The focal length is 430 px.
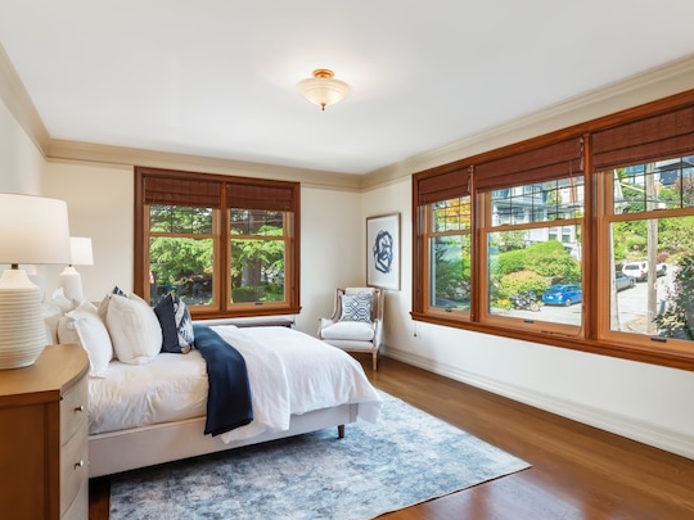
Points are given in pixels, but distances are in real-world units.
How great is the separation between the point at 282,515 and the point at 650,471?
2198mm

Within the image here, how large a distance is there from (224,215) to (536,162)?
11.6 feet

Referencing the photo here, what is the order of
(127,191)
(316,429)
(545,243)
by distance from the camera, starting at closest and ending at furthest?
(316,429)
(545,243)
(127,191)

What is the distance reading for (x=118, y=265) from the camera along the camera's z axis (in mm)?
4794

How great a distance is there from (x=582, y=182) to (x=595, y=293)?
0.89 meters

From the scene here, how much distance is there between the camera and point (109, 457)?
2330 millimetres

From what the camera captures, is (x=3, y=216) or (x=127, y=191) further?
(x=127, y=191)

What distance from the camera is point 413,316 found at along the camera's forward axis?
5.19 metres

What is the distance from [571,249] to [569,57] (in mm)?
1544

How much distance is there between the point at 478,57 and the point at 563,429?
272cm

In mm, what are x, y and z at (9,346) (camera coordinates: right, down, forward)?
(-1302, 335, 1686)

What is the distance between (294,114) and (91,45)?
156 cm

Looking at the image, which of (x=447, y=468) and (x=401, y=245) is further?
(x=401, y=245)

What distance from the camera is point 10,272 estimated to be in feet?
5.84

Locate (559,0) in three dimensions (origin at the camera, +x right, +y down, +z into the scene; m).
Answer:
(1.04, -1.27, 2.16)

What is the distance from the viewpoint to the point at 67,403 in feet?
5.18

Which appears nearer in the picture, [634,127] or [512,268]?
[634,127]

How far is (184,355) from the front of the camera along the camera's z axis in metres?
2.98

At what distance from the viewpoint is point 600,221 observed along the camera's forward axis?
335 cm

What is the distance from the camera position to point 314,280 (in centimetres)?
593

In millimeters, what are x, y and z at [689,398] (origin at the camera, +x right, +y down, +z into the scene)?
(2216, 900, 2715)

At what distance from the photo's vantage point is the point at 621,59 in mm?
2765

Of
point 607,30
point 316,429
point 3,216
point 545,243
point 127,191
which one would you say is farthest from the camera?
point 127,191
